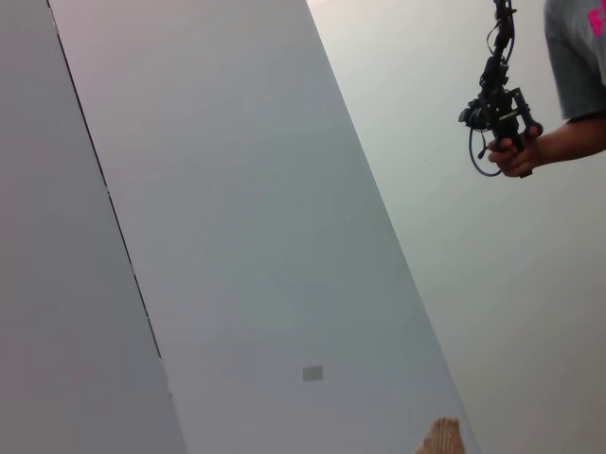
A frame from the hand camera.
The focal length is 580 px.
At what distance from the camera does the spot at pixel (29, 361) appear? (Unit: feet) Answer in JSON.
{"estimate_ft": 2.1}
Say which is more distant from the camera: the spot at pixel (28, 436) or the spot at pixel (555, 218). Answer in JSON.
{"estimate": "spot at pixel (555, 218)"}
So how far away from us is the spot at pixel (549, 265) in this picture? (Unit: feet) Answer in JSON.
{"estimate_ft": 7.2}
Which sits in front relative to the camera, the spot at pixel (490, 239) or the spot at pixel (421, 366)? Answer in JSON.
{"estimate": "spot at pixel (421, 366)"}
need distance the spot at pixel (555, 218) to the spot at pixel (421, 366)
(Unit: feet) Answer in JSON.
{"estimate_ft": 5.0}
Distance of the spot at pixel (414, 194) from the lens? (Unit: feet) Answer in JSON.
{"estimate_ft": 8.1}
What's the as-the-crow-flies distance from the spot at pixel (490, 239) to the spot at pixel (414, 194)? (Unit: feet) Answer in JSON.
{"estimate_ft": 1.2}
